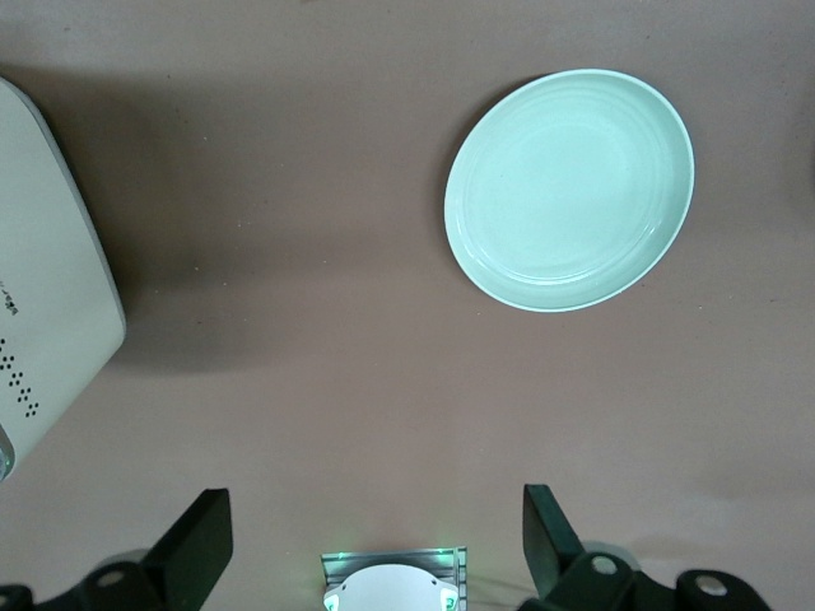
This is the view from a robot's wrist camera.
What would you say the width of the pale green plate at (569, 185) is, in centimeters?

Approximately 20 centimeters.

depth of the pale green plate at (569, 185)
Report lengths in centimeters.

The camera is 40 centimeters from the pale green plate at (569, 185).

